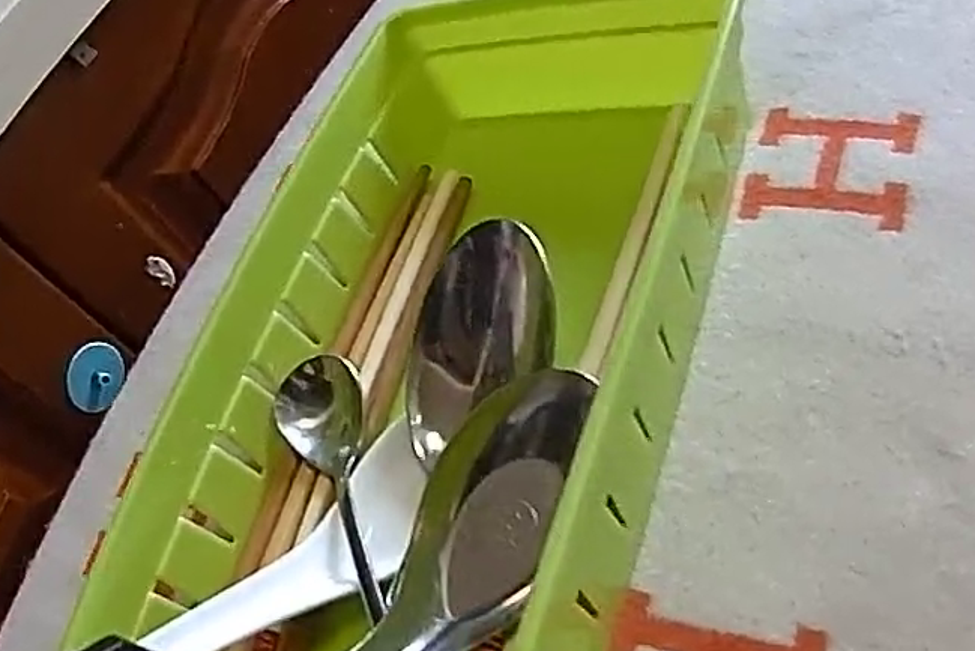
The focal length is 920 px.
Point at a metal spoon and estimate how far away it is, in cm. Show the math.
Position in the image: (482, 333)
Edge pixels: (415, 343), (555, 343)
Span in the image = 555 - 415 = 140 px
Actual span: about 3.4 cm
Depth = focal length * actual span / span in the image = 920 * 3.4 / 140 = 22.3 cm
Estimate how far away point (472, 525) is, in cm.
19.0
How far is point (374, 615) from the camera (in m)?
0.200
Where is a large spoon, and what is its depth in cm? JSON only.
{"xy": [492, 495], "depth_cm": 19.1}
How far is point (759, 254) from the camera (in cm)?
22.8
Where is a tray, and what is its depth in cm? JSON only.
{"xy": [541, 95], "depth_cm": 27.7}
